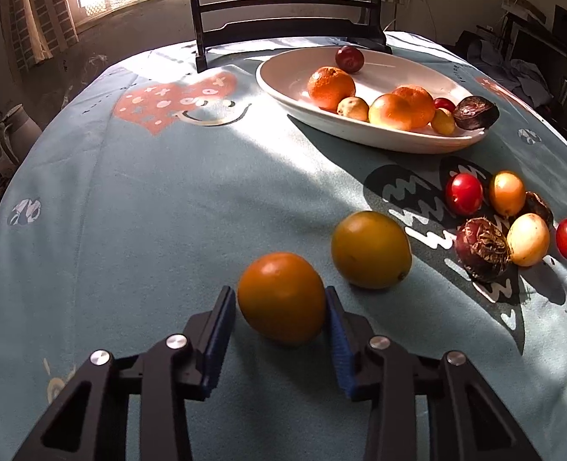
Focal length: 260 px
Of pixel (x=371, y=180) and pixel (x=349, y=407), the more remote from the camera is pixel (x=371, y=180).
Pixel (x=200, y=190) is at a depth of 17 cm.
Depth comparison of pixel (x=103, y=183) and pixel (x=316, y=303): the farther is pixel (x=103, y=183).
Seen from the camera, pixel (x=497, y=269) lies at a depth of 12 cm.
A string stretched from pixel (x=497, y=269) to pixel (x=371, y=180) would measure 11 cm.
Taking depth into account, pixel (x=218, y=426) and pixel (x=200, y=190) are 14 cm apart.
